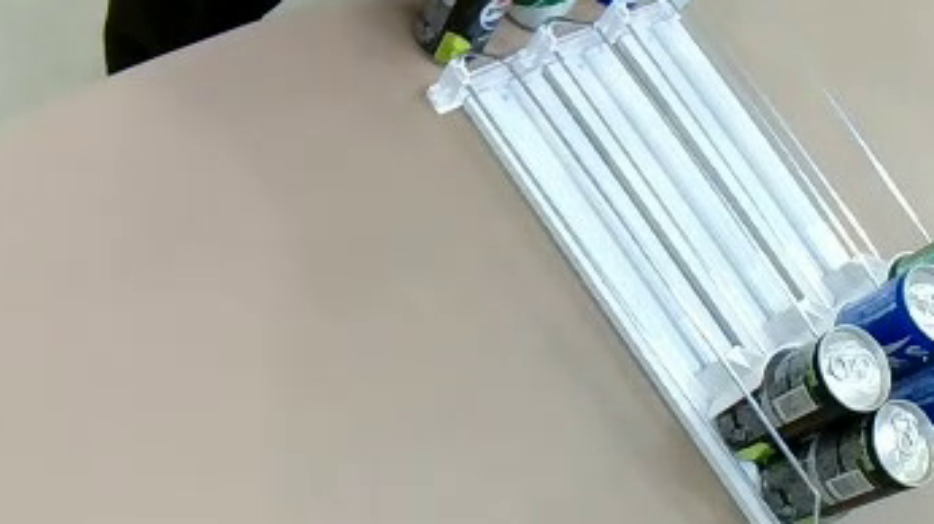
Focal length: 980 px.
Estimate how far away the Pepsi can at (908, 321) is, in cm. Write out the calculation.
Actual span ≈ 5.4 cm
Endpoints: (884, 284), (932, 359)
Apparent span = √((932 − 884)² + (359 − 284)²) = 89 px
Depth = focal length × actual span / apparent span = 980 × 5.4 / 89 = 59.5 cm
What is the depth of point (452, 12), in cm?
59.9
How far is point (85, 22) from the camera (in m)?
1.406
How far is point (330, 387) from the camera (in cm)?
52.9
